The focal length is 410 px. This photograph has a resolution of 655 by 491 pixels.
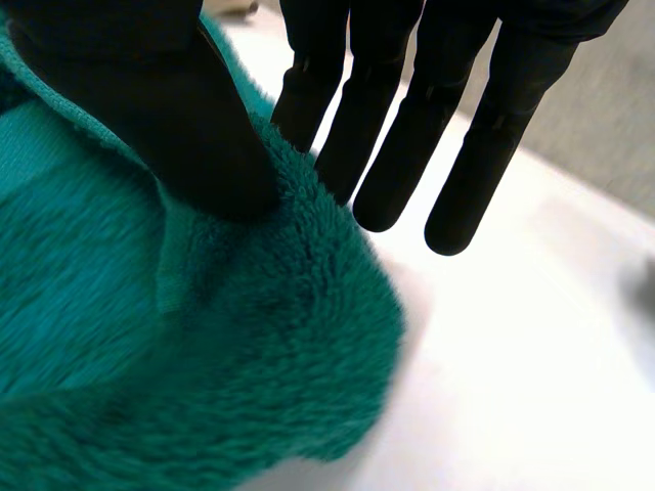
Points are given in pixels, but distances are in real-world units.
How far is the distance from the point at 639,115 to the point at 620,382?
478mm

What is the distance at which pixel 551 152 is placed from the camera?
0.608 meters

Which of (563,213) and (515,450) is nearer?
(515,450)

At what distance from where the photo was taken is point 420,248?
25.6 cm

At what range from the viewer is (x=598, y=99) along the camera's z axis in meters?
0.555

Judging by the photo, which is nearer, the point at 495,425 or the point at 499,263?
the point at 495,425

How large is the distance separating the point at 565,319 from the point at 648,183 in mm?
451

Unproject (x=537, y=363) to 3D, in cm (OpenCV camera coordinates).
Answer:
(11.2, 6.4, 21.0)

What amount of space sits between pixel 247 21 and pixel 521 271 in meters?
0.507

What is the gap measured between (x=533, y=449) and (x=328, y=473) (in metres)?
0.094

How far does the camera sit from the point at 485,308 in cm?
23.1

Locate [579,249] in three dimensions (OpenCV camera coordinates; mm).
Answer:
(230, 6, 360)

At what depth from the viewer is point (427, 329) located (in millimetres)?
199

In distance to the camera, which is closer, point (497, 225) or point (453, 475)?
point (453, 475)

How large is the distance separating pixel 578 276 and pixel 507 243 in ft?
0.207

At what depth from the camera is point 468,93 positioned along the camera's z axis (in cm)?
63.3

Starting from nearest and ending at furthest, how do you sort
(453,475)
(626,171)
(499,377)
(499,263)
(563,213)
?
(453,475) < (499,377) < (499,263) < (563,213) < (626,171)

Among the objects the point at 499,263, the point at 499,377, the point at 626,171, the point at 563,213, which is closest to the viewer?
the point at 499,377

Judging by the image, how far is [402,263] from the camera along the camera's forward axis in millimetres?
235

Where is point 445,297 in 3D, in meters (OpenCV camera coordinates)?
(0.068, 0.031, 0.225)

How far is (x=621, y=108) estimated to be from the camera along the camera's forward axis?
54.6cm

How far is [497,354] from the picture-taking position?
0.669ft

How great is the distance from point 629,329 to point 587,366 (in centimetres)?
8.1
